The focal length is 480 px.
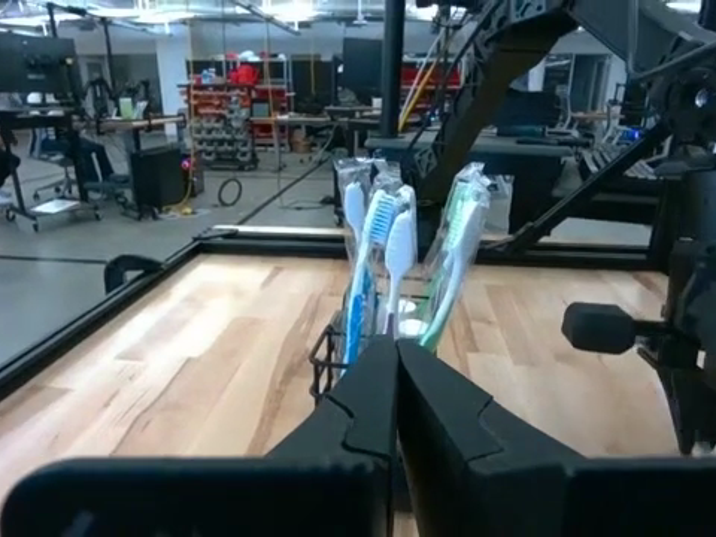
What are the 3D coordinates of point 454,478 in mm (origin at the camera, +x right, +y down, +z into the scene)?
(13, 28, 64)

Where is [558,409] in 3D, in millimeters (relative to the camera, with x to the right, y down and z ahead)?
(169, 119, 407)

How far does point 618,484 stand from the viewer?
0.116ft

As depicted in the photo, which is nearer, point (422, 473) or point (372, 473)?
point (372, 473)

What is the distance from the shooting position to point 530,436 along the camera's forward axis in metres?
0.06

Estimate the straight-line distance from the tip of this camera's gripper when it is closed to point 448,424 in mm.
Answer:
42

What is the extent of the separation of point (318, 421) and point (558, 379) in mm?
428

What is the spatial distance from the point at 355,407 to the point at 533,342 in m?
0.47

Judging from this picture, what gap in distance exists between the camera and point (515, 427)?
0.218 feet

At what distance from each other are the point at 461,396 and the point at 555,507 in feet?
0.12

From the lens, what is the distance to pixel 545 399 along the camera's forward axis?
0.42 m

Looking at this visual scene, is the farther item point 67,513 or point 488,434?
point 488,434

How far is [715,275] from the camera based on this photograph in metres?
0.30

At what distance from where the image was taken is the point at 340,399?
0.07 m

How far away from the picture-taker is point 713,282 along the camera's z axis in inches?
11.77

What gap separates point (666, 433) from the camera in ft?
1.25

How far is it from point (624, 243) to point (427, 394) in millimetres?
733

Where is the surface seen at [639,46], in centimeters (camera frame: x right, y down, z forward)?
(20.0, -15.8, 34.5)

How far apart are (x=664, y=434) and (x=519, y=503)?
41.5cm

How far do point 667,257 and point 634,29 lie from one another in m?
0.40

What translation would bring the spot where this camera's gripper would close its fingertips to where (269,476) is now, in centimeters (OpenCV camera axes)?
(-1.5, -0.5, -7.5)

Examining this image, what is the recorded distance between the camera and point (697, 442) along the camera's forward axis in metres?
0.32
